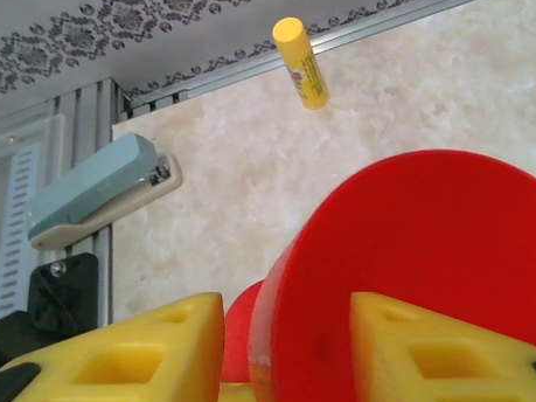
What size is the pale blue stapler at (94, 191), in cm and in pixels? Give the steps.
Physical size ≈ 14.0 cm
Endpoints: (29, 226), (166, 153)
Apparent size = √((166 − 29)² + (226 − 153)²) = 155 px
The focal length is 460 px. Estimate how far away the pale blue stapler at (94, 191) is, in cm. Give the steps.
Distance = focal length × physical size ÷ apparent size = 460 × 14.0 ÷ 155 = 41.5 cm
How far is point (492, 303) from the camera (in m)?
0.122
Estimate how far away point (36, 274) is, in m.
0.427
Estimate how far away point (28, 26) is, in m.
0.472
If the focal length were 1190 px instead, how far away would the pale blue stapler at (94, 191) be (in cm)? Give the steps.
Distance = focal length × physical size ÷ apparent size = 1190 × 14.0 ÷ 155 = 107.5 cm
